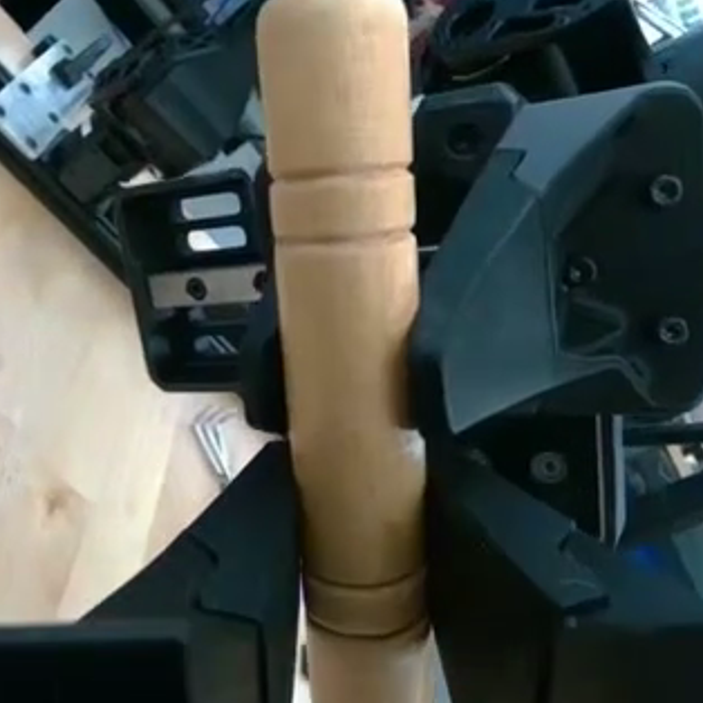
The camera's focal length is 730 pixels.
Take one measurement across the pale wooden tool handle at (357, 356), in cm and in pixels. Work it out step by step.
Physical size ≈ 1.4 cm
Edge pixels: (286, 360), (404, 355)
Size in the image = √((404 − 286)² + (360 − 355)²) = 118 px
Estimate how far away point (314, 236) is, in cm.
8.2
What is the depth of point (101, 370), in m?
0.513
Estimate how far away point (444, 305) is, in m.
0.089
